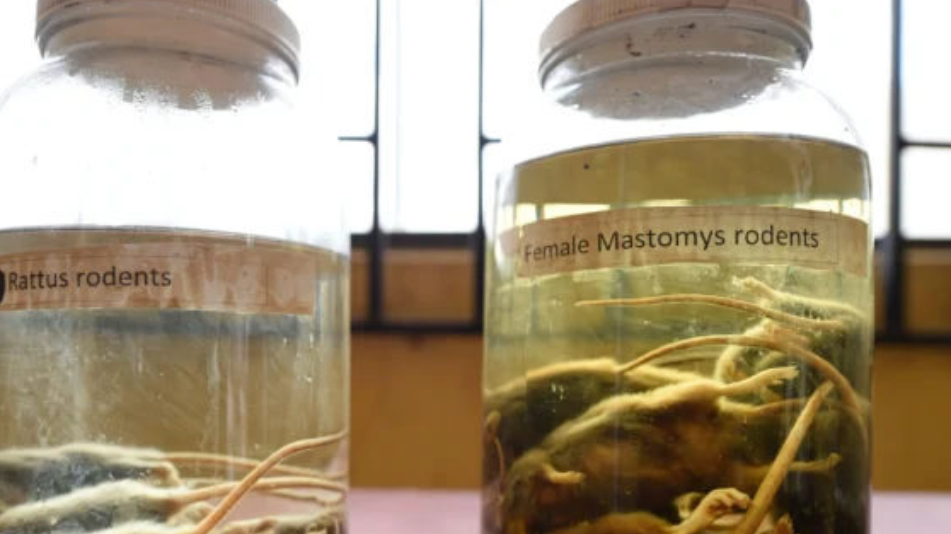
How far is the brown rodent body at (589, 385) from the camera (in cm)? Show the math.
Opposite edges: (506, 460), (692, 373)
True size: about 7.9 cm
Size in pixels = sqrt((692 - 506)^2 + (460 - 373)^2) = 205 px
Focal length: about 670 px
Depth = focal length * true size / size in pixels = 670 * 7.9 / 205 = 25.8 cm
